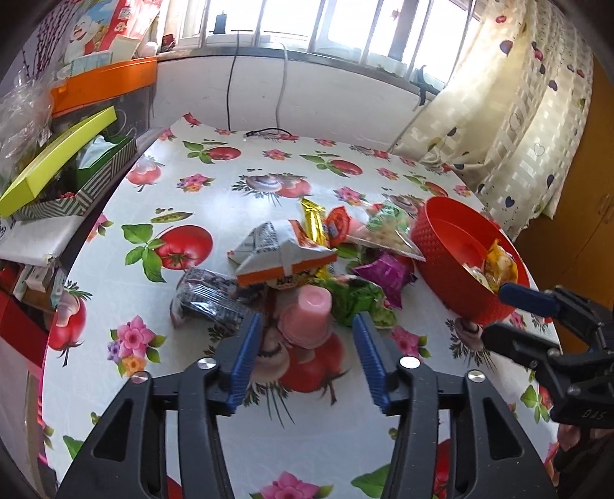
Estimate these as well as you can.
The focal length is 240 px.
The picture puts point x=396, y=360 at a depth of 3 in.
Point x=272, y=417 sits 6 in from the camera.
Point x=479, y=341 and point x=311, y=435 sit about 9 in from each other.
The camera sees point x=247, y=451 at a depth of 5 in.
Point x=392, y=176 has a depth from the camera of 19 in.
